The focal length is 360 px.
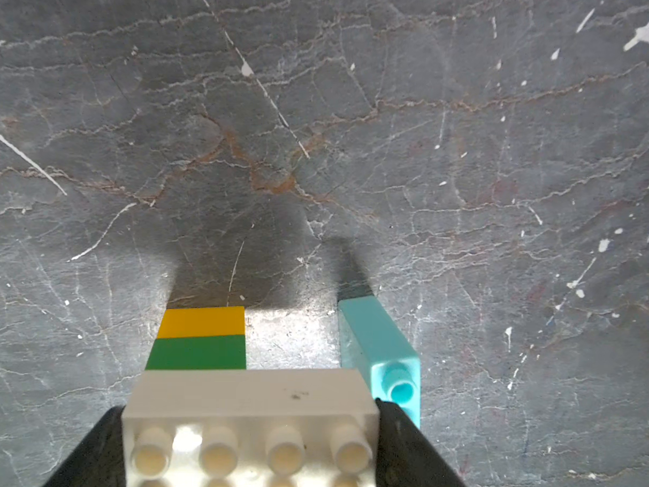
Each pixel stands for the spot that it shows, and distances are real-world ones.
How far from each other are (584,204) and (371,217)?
8.4cm

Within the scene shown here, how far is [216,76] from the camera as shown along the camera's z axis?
0.373 feet

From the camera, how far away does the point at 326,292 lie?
148 mm

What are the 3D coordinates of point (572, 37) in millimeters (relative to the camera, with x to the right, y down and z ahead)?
(83, -67, 140)

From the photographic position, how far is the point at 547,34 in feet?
0.452

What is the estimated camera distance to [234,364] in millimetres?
112

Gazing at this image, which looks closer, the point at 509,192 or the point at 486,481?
the point at 509,192

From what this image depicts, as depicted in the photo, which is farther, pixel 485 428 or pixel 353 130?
pixel 485 428

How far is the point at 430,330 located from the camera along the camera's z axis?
165mm

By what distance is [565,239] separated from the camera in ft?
0.544

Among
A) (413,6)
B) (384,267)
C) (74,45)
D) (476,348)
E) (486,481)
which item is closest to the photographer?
(74,45)

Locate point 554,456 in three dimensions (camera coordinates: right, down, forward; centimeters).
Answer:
(10.7, 9.6, 20.4)

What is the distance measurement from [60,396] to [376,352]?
0.427 ft

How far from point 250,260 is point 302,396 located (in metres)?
0.058

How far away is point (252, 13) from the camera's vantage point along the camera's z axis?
0.111m

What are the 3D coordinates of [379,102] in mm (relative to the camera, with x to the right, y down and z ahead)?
(18, -46, 130)

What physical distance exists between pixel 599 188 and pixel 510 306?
0.054m

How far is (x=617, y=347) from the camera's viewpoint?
190 mm

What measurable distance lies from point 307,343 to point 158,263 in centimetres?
6.9

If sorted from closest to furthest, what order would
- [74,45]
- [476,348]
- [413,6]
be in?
[74,45], [413,6], [476,348]

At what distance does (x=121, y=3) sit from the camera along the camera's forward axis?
3.94 inches

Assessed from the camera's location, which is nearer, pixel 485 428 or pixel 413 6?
pixel 413 6

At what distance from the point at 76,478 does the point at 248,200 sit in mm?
90
